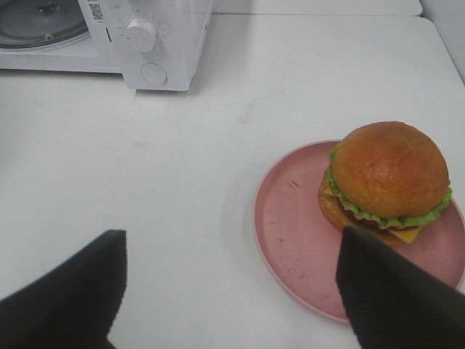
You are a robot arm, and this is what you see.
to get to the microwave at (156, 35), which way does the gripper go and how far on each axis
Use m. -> 0.086 meters to the left, 0.055 meters up and 0.374 meters forward
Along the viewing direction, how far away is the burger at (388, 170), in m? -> around 0.316 meters
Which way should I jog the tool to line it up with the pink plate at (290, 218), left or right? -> right
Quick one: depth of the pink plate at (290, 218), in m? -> around 0.401 meters
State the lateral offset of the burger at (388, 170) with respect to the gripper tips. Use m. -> 0.139 meters to the right
